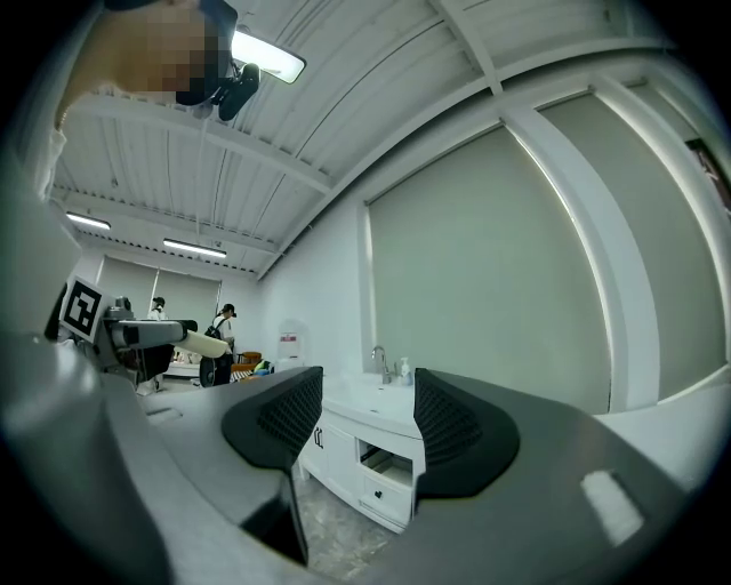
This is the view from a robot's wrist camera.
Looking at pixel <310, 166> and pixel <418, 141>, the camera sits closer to pixel <418, 141>.
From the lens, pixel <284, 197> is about 7 ft away.
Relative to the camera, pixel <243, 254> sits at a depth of 11 ft.
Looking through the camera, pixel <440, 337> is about 3 ft away.
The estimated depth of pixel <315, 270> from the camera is 7 ft.
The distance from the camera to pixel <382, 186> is 5 ft.
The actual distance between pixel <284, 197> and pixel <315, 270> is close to 4 ft.
